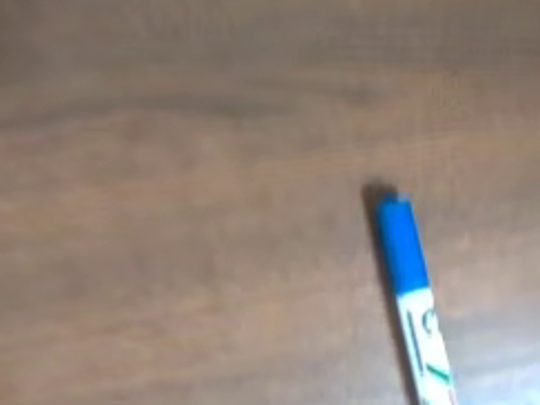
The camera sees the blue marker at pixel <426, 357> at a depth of 28.5 cm.
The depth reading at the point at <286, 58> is 30.3 cm.
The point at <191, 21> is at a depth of 30.2 cm.
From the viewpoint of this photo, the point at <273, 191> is 29.8 cm away.
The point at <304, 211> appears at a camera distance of 29.8 cm.
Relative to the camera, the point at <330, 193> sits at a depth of 29.9 cm.
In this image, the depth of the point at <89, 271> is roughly 29.2 cm.
